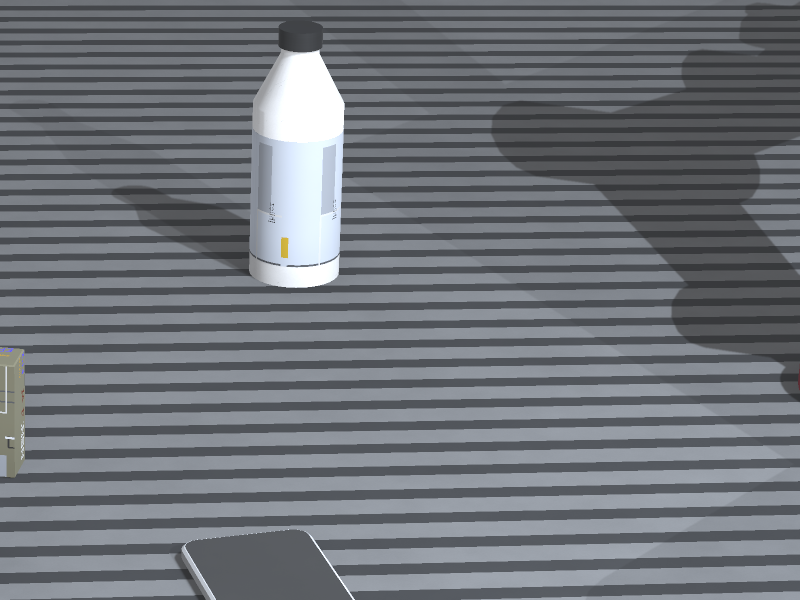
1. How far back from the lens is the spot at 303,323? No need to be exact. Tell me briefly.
220 centimetres or so.
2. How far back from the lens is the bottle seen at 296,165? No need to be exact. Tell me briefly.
222 centimetres or so.
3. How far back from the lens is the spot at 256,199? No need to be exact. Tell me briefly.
225 centimetres or so.
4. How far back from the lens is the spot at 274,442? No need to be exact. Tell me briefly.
202 centimetres or so.
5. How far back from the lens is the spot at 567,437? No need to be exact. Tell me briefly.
204 centimetres or so.
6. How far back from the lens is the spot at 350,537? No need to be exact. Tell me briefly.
190 centimetres or so.
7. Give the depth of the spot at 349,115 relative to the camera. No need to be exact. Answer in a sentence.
The camera is 260 centimetres from the spot at 349,115.
